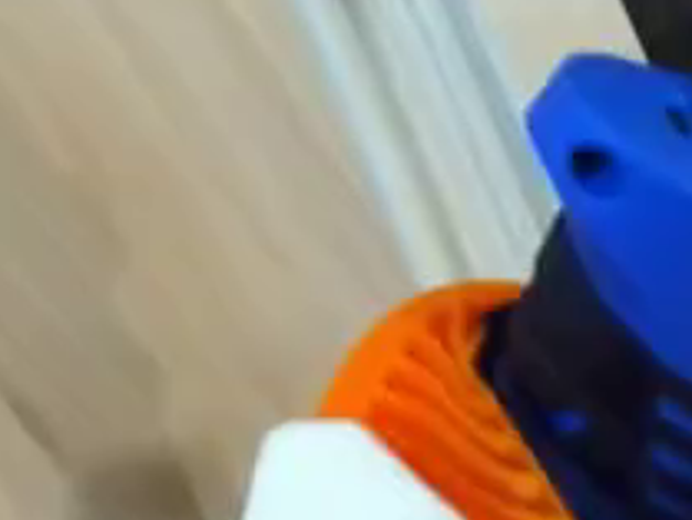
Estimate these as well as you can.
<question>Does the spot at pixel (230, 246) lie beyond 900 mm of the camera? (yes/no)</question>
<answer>No</answer>
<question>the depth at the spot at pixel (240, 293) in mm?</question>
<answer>408</answer>
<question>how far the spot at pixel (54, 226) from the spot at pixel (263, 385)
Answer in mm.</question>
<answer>78</answer>
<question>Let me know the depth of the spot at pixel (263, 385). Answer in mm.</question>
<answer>401</answer>
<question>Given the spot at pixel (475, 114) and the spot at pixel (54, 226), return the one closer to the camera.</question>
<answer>spot at pixel (54, 226)</answer>
